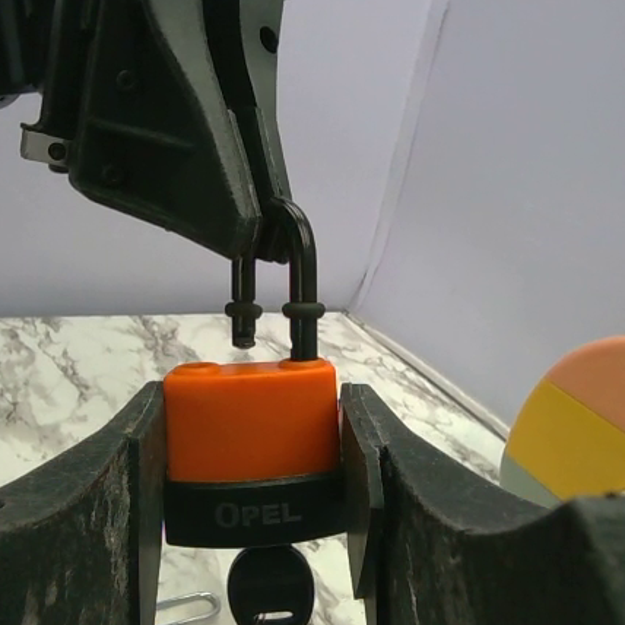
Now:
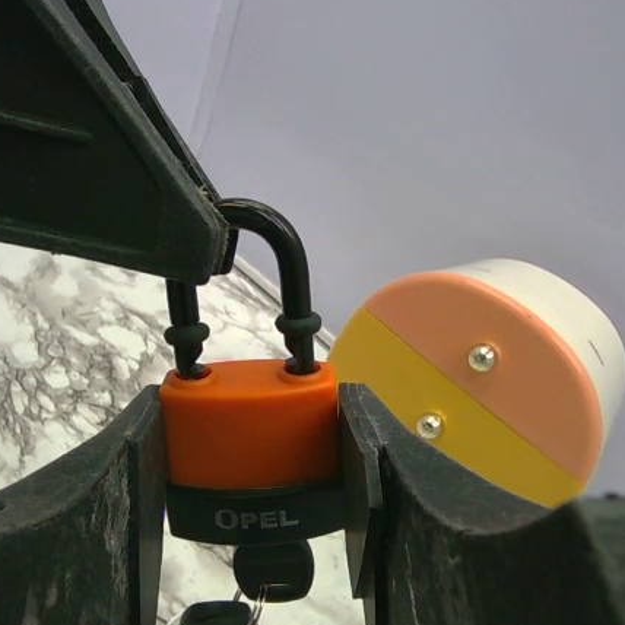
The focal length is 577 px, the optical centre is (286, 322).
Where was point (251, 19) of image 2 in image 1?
[425, 144]
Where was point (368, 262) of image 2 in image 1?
[552, 355]
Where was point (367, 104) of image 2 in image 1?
[540, 202]
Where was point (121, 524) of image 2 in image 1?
on the gripper
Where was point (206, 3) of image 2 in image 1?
[385, 136]
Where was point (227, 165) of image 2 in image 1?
[404, 273]
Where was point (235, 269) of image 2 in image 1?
[414, 369]
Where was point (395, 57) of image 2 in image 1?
[566, 156]
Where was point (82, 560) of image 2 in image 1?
on the gripper
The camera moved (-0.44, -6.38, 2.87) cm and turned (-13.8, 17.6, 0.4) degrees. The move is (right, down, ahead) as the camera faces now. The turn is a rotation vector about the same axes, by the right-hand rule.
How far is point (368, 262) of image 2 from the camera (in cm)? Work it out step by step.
Match in image 1: (552, 355)
Lens distortion: small
Without the rotation = (552, 355) rotated by (13.8, -17.6, -0.4) degrees = (360, 216)
Parallax in y = 216 - 262 = -46 px
Pixels from centre = 216 - 322 = -106 px
Depth = (focal length * move down - pixels from centre * move ahead) / parallax = (577 * (-6.38) - (-106) * 2.87) / (-46) = (-3681.26 - (-304.22)) / (-46) = -3377.04 / (-46) = 73.4 cm
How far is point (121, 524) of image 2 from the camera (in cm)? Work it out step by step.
Match in image 1: it moves with the camera, so can't triangulate
Depth ~ 9.2 cm
